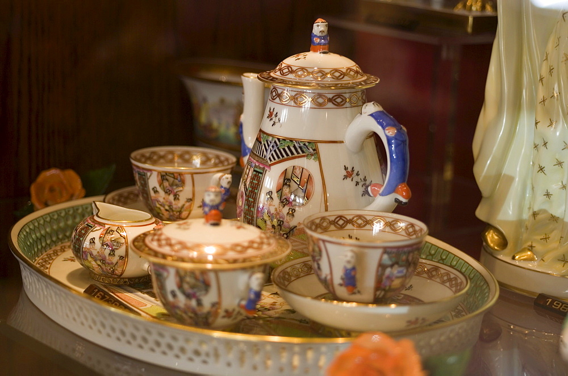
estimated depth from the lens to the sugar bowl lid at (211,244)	26.6 in.
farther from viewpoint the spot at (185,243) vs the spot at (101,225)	The spot at (101,225).
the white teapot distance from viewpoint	31.1 in.
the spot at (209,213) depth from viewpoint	27.5 in.
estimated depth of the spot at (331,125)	31.2 in.
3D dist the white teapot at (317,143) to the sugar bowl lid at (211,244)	6.1 in.
